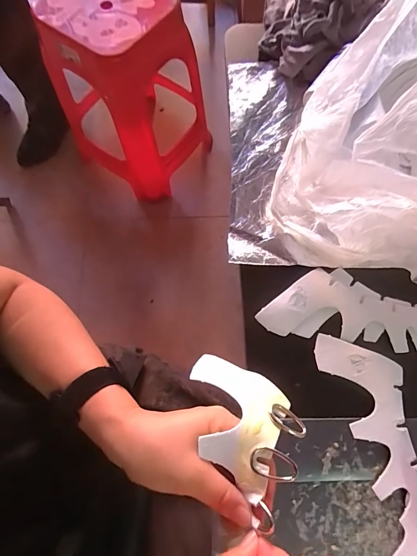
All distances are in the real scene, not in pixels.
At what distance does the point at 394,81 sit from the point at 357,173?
0.547 feet

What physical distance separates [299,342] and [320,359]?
2.8cm

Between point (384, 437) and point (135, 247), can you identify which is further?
point (135, 247)

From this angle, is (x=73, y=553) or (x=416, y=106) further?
(x=416, y=106)

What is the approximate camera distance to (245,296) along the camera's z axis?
1.137 feet

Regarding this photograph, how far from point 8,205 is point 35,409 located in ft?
3.767

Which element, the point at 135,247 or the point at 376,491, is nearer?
the point at 376,491

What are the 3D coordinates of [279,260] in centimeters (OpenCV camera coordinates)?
(8.2, -1.7, 35.9)

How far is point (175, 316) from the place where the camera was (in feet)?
3.752

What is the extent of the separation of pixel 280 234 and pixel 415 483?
0.283m

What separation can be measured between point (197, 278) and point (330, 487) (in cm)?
89.4

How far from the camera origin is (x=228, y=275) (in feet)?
3.665

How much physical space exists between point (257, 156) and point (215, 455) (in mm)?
342

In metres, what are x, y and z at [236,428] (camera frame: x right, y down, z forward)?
(0.023, 0.111, 0.230)

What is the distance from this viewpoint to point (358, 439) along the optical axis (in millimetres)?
293

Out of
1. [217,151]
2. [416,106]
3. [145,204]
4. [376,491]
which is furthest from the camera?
[217,151]

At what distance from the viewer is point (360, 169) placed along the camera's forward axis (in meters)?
0.358

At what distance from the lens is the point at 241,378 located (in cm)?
27.1

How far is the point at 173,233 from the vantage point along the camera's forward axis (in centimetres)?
118.7

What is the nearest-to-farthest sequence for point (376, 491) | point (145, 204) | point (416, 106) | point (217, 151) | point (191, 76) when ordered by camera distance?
point (376, 491)
point (416, 106)
point (191, 76)
point (145, 204)
point (217, 151)

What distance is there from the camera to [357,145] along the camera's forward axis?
0.372m

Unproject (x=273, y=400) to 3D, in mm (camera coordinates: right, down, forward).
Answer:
(54, 101, 253)

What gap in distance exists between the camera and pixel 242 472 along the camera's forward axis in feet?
0.726
